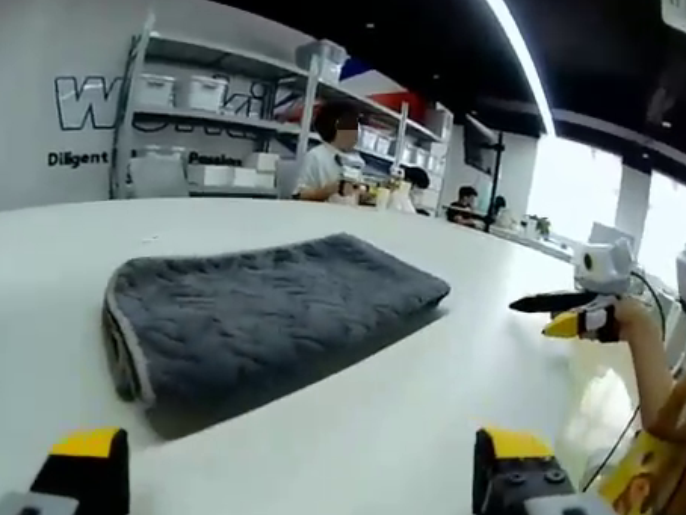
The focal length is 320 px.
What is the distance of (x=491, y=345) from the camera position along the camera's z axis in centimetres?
31.7

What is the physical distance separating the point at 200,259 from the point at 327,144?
162.0 centimetres

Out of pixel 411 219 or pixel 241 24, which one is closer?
pixel 411 219

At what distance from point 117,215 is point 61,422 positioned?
0.69 meters

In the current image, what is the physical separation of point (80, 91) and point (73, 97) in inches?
3.03

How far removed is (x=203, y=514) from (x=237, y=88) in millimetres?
3241

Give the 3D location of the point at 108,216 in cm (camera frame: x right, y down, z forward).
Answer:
(-55.0, -11.2, 60.1)

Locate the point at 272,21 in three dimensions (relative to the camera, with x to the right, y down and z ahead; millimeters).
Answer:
(-667, -2559, 2666)

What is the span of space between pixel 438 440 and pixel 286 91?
3.50 metres

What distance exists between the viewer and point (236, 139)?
283.2cm

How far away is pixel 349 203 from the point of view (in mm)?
1648

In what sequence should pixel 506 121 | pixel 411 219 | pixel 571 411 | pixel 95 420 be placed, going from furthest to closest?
1. pixel 506 121
2. pixel 411 219
3. pixel 571 411
4. pixel 95 420

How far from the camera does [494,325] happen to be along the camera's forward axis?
37.7 centimetres

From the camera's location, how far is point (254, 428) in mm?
155

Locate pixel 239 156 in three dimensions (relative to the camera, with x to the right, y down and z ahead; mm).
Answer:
(-998, -1018, 2920)

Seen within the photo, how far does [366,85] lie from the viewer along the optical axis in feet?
13.29

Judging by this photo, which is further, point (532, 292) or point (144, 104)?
point (144, 104)

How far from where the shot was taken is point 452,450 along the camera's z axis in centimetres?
16.1

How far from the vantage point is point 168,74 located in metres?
2.07

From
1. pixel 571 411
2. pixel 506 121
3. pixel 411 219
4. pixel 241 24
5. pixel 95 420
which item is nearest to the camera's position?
pixel 95 420

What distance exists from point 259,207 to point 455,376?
0.90 metres

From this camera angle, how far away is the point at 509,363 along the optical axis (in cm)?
28.1

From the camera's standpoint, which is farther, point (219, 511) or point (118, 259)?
point (118, 259)
